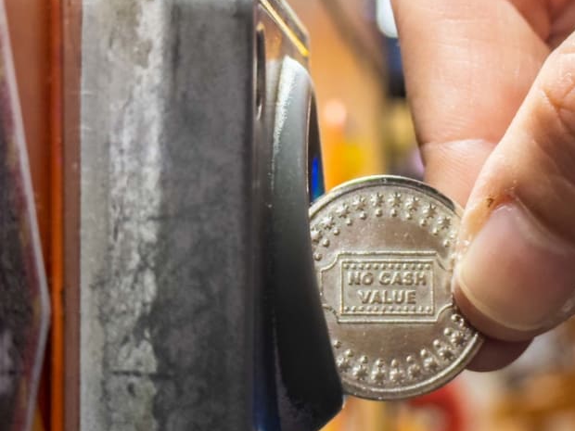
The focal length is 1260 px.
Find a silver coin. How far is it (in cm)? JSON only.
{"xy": [390, 286], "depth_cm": 15.1}
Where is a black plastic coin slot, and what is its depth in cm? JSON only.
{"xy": [296, 272], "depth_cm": 12.4}
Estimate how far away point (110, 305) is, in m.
0.120
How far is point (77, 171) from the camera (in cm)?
12.0
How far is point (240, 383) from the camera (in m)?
0.119
